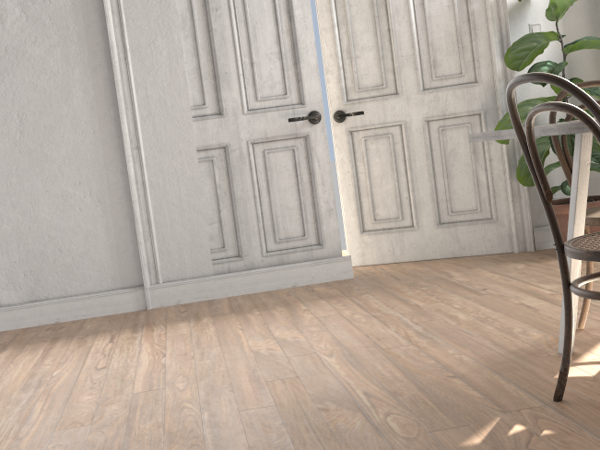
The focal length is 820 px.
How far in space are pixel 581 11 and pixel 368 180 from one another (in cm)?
167

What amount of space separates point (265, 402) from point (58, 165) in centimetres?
252

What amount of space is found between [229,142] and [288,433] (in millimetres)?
2711

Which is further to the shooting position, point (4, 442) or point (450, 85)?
point (450, 85)

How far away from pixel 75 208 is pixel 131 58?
0.93 metres

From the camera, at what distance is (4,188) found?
15.1 ft

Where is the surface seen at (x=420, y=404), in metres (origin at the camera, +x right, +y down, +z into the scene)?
(0.36, 0.54, 2.48)

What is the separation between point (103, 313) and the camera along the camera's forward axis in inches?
186

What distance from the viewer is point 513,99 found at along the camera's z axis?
2.23m

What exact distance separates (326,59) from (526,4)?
1269 mm

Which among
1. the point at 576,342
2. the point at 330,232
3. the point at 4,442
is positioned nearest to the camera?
the point at 4,442

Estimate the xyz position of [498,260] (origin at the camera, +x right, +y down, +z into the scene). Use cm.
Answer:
(118, 21, 492)

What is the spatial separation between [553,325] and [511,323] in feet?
0.59

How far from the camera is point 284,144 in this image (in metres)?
4.89

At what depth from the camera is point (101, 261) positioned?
4727 mm

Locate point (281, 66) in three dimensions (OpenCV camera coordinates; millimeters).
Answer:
(-111, -944, 4857)

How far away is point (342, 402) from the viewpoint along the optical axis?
102 inches

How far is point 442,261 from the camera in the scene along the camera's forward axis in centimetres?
515

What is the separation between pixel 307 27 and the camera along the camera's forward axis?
191 inches

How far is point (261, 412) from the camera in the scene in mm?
2587

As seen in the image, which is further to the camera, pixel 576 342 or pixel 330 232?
pixel 330 232

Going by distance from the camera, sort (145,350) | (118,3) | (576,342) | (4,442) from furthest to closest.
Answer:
(118,3)
(145,350)
(576,342)
(4,442)

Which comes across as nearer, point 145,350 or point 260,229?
point 145,350
